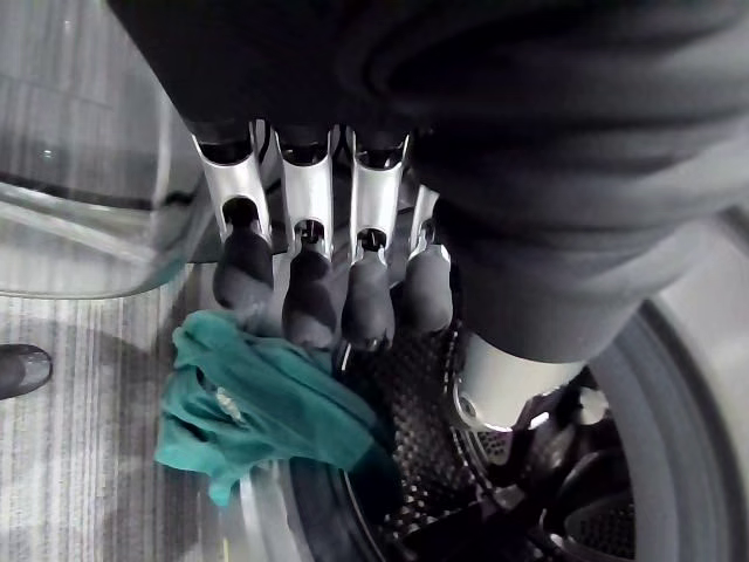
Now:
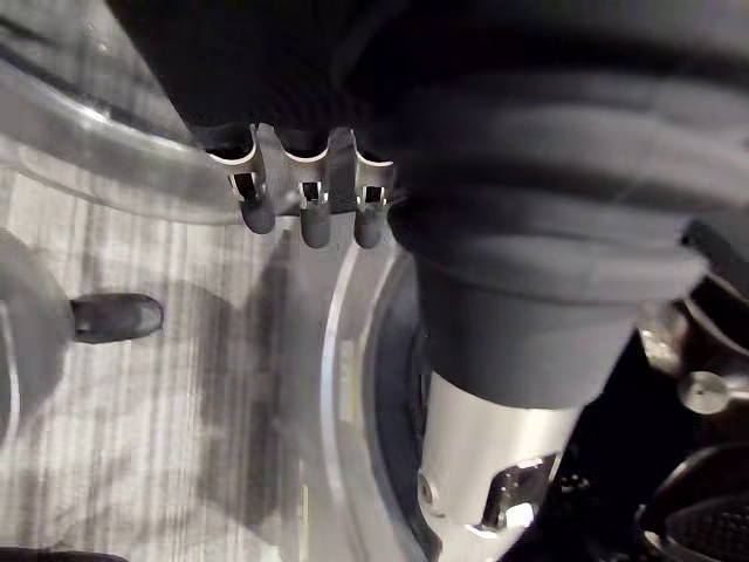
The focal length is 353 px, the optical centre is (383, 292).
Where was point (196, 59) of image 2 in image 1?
on the gripper
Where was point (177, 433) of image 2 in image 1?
[76, 496]
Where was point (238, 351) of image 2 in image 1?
[146, 397]
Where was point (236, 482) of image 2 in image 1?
[151, 541]
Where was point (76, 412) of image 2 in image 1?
out of view
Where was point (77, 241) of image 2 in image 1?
out of view
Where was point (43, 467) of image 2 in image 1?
out of view
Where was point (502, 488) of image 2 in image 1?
on the gripper
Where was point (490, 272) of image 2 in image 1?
on the gripper
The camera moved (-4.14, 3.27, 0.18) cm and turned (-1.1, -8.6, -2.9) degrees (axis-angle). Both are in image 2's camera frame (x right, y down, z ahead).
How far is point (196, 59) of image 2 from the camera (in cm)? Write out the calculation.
Match in image 1: it moves with the camera, so can't triangulate
Depth by eye ~ 6.6 cm
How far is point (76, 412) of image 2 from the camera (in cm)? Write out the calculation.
Match in image 1: out of view, so can't triangulate
Depth by eye ~ 48.3 cm
